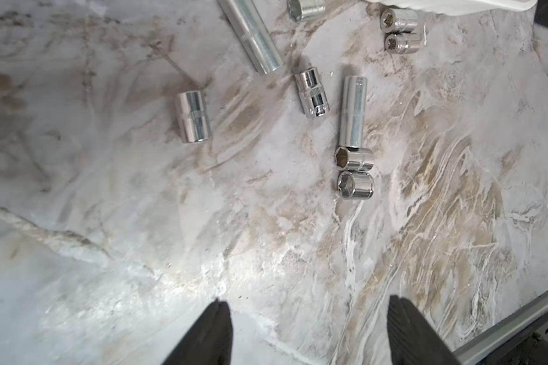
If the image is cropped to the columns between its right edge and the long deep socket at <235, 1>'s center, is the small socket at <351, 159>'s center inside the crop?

yes

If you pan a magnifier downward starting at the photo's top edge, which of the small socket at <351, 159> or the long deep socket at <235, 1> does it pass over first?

the long deep socket

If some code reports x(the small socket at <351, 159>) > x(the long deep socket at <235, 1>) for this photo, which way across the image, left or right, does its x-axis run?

right

